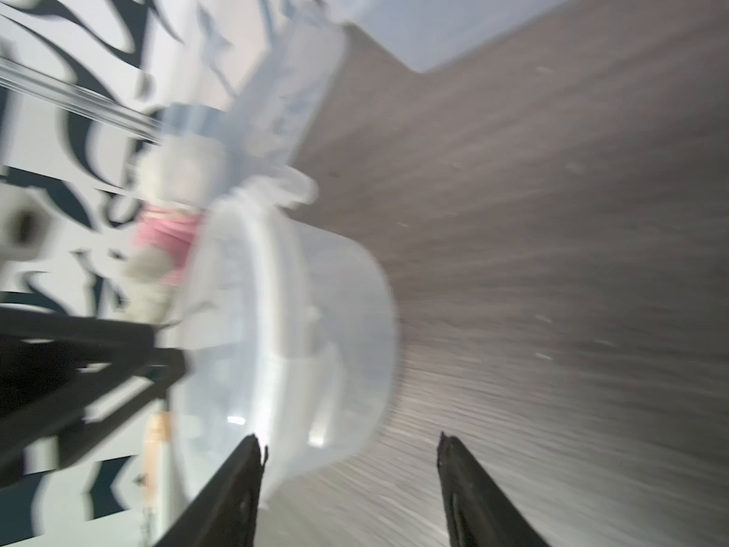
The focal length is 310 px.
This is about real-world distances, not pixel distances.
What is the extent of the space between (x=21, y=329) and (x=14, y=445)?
3.9 cm

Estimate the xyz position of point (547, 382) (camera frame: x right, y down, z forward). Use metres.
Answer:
(0.073, 0.041, 0.122)

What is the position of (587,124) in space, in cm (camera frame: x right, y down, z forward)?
(8.9, -5.5, 12.2)

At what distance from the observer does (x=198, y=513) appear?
0.058 m

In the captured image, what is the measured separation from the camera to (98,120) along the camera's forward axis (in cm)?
61.4

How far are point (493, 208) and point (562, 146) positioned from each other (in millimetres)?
35

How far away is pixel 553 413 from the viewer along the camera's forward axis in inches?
4.69

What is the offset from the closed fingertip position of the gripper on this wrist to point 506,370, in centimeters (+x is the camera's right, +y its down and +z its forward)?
(6.3, -1.2, 4.0)

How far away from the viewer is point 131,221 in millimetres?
643

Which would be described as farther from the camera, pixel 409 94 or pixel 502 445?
pixel 409 94

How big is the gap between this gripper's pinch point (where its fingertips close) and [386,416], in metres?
0.096

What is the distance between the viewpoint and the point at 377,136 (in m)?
0.224

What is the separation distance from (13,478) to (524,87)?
26.0cm

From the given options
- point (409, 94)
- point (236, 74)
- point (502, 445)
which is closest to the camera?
point (502, 445)

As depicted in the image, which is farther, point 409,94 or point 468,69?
point 409,94

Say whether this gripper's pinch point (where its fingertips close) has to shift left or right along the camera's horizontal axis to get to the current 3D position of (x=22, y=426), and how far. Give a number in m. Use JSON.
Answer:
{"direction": "left", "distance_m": 0.125}

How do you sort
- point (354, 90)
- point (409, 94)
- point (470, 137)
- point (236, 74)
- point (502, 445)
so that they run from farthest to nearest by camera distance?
1. point (236, 74)
2. point (354, 90)
3. point (409, 94)
4. point (470, 137)
5. point (502, 445)

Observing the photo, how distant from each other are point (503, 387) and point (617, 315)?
51 mm

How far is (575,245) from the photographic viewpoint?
0.395 ft

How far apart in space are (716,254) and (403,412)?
0.467 feet

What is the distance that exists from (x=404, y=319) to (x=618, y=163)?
0.117 metres

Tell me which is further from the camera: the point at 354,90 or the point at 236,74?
the point at 236,74

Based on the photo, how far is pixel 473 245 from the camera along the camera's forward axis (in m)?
0.154

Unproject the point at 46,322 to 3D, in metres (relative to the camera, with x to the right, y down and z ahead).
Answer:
(-0.129, 0.018, 0.123)

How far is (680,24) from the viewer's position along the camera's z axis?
0.105 meters

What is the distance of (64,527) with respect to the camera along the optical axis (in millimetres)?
541

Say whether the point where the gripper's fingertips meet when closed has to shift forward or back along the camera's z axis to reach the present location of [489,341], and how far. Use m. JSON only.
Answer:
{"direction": "forward", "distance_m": 0.048}
